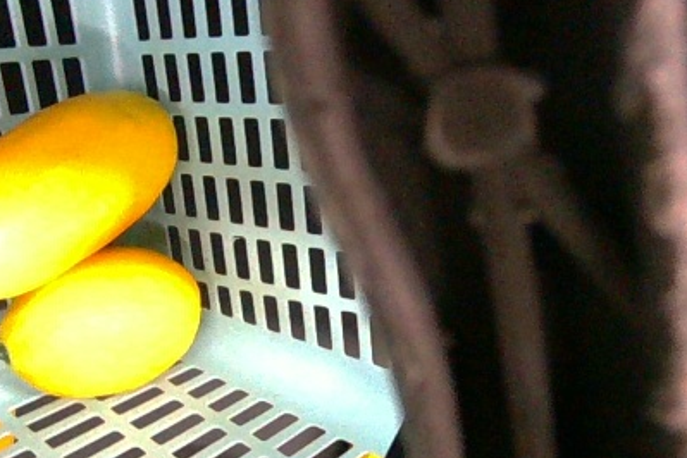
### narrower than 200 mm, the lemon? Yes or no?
Yes.

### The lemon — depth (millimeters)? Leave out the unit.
282

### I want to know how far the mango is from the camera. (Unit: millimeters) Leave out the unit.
247

